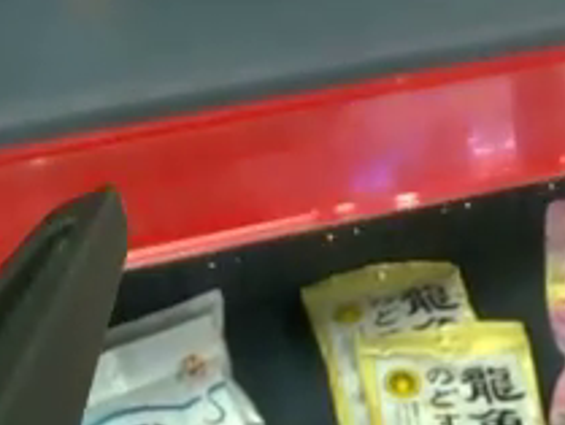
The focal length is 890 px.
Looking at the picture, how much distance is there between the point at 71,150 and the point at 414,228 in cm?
50.5

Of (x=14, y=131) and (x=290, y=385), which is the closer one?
(x=14, y=131)

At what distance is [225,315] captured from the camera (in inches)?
28.56

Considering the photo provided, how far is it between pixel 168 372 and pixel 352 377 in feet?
0.430

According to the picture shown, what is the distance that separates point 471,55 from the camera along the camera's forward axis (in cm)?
26.3

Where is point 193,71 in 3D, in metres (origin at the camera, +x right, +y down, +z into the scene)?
(-0.024, -0.040, 0.265)

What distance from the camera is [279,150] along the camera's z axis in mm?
259

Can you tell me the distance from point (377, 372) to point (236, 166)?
41.0cm

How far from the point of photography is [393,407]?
2.021ft

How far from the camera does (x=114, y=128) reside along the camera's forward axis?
25.4 cm

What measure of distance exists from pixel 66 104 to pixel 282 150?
60 mm

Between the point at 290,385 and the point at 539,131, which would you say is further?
the point at 290,385

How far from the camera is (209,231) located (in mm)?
262

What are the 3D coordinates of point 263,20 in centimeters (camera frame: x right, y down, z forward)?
(-0.5, -5.9, 28.4)

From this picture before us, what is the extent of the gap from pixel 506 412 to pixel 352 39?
16.30 inches

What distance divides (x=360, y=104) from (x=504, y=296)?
1.613 feet

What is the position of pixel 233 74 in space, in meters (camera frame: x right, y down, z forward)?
(-0.013, -0.039, 0.261)

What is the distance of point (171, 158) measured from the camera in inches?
10.04

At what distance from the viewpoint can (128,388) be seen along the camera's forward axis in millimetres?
621

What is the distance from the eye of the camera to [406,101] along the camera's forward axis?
0.260 m
